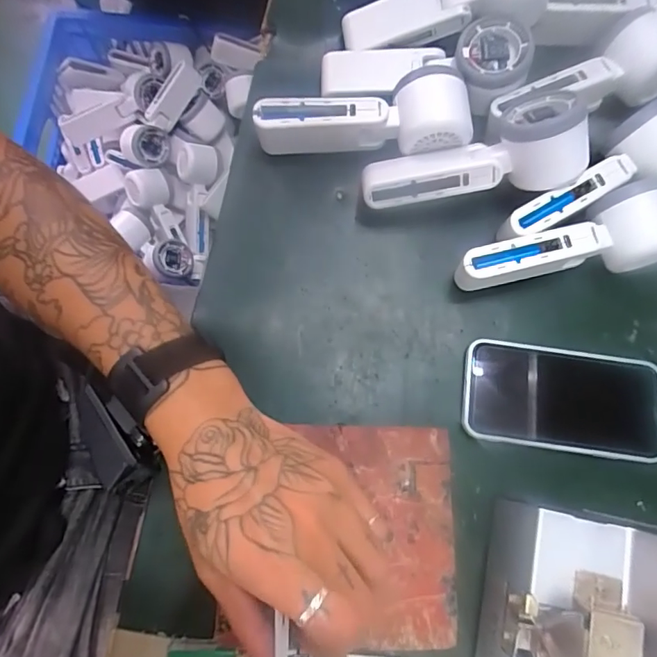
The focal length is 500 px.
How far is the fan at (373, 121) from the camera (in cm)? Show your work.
Opposite edges: (259, 141), (469, 100)
Real size: about 16.9 cm
Size in pixels = sqrt((469 - 259)^2 + (141 - 100)^2) = 214 px
Distance from the camera = focal length * real size / size in pixels = 500 * 16.9 / 214 = 39.5 cm
